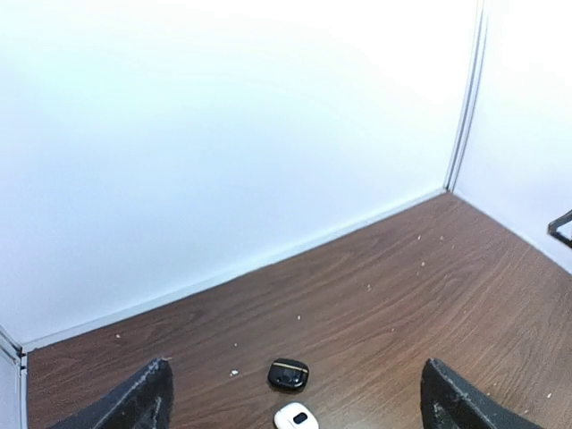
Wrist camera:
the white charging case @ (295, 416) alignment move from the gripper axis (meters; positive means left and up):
(+0.00, -0.26)
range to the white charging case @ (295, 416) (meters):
0.32
